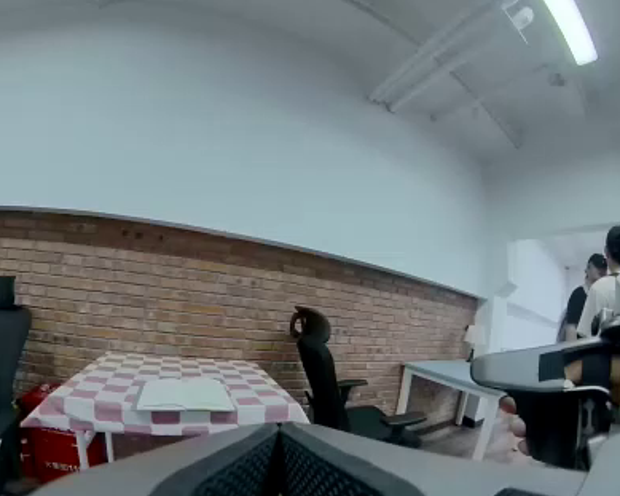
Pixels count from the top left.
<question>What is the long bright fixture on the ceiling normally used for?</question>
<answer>Lighting the room</answer>
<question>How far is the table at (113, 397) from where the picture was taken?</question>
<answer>46.6 cm</answer>
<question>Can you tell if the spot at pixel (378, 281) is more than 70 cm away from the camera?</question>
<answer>Yes</answer>
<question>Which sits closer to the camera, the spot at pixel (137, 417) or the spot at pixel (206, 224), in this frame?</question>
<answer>The spot at pixel (137, 417)</answer>
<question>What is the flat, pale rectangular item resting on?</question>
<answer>It is resting on the table with the checkered cloth.</answer>
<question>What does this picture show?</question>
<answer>It shows a room with a part-brick, part-white wall, tables, black office chairs and a couple of people off to the right.</answer>
